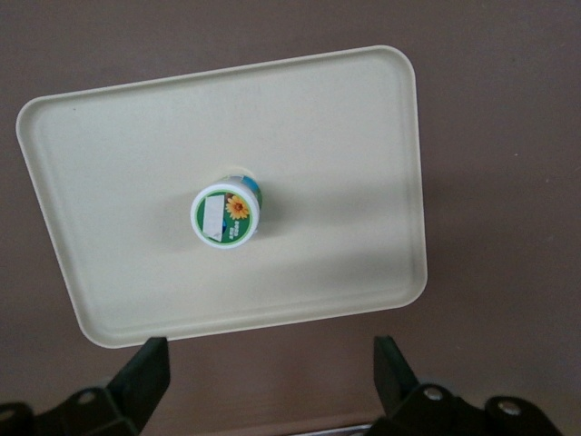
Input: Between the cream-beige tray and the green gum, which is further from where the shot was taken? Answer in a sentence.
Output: The cream-beige tray, it's more distant.
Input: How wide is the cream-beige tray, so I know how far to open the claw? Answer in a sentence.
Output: It measures about 0.272 m.
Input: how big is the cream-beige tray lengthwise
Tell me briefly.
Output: around 0.389 m
